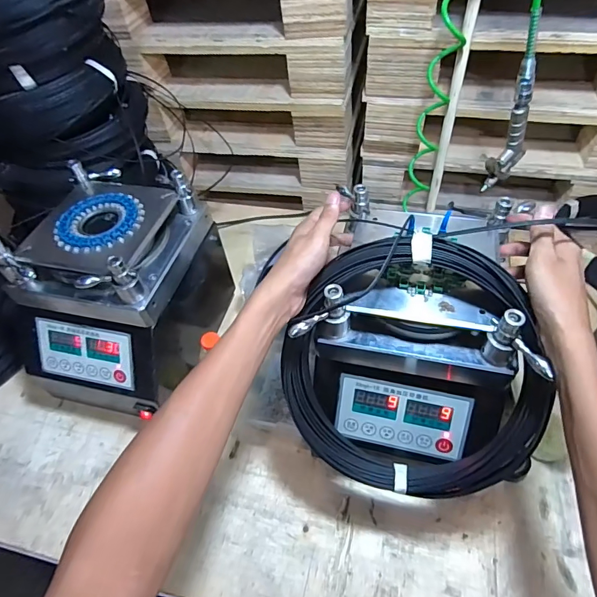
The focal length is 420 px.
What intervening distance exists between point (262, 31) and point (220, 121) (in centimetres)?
26.9

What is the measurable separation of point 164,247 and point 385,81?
0.56 meters

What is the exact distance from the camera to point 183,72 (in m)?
1.00

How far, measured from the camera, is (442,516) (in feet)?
1.84

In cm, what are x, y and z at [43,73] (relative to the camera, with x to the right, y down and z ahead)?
(-42.6, -37.6, 69.7)

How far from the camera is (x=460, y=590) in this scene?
510 mm

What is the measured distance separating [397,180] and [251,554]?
79.9 cm

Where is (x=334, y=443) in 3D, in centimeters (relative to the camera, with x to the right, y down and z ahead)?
(4.2, 17.0, 49.3)

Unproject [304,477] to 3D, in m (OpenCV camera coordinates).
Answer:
(0.009, 0.259, 0.611)

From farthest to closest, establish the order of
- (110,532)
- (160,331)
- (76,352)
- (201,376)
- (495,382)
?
(160,331) → (76,352) → (495,382) → (201,376) → (110,532)

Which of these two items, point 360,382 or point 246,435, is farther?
point 246,435

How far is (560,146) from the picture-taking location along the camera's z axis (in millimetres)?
927

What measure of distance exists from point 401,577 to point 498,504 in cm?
16.1

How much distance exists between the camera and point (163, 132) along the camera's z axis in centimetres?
104.4

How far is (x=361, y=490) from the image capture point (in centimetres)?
59.0

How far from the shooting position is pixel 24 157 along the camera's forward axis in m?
0.72

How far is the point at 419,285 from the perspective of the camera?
0.46 meters

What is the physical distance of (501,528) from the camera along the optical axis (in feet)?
1.79

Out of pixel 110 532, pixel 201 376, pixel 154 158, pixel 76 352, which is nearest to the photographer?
pixel 110 532

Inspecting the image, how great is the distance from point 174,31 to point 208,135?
0.25 meters

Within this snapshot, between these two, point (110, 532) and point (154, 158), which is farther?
point (154, 158)

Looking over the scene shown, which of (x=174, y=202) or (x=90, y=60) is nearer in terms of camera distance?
(x=174, y=202)

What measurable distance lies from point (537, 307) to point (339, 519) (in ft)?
1.26
